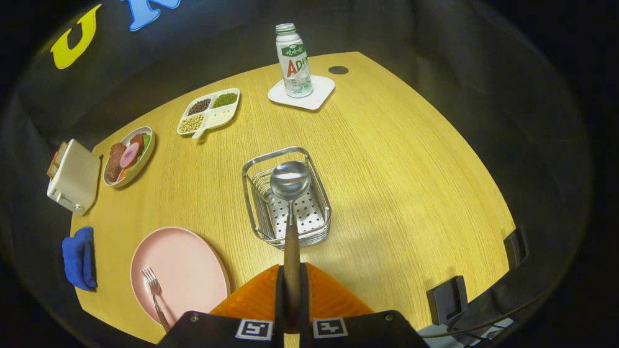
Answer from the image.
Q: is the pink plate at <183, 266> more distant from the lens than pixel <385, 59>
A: nope
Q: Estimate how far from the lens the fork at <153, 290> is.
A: Roughly 19.5 cm from the viewpoint.
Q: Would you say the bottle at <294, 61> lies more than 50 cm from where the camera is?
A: nope
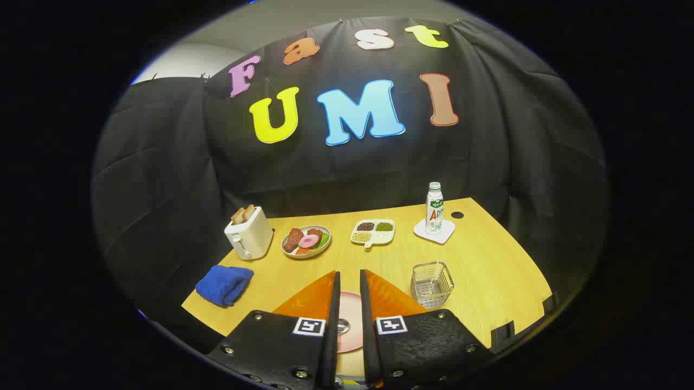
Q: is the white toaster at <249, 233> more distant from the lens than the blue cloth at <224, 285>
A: yep
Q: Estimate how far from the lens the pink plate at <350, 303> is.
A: Roughly 35.4 cm from the viewpoint.
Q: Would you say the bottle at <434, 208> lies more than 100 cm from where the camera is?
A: nope
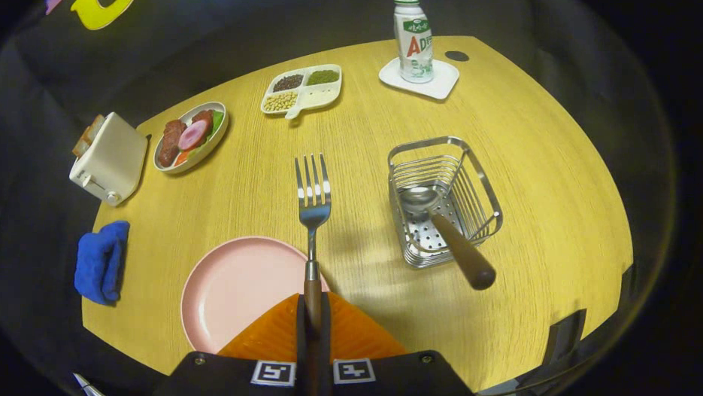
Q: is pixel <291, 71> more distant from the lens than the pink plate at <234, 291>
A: yep
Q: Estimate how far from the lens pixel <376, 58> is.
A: Roughly 47.9 cm from the viewpoint.
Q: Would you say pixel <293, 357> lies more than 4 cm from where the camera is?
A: yep
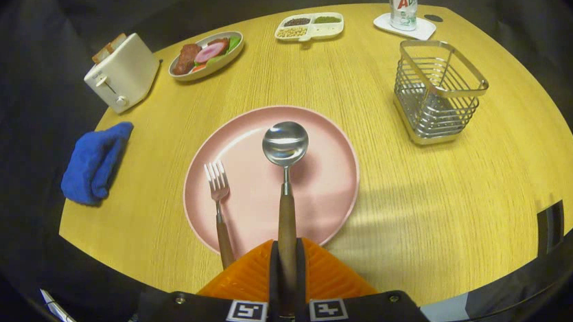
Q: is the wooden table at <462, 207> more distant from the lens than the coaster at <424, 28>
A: nope
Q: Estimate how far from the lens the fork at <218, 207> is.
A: Roughly 23.7 cm from the viewpoint.
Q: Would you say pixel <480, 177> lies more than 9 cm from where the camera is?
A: yep
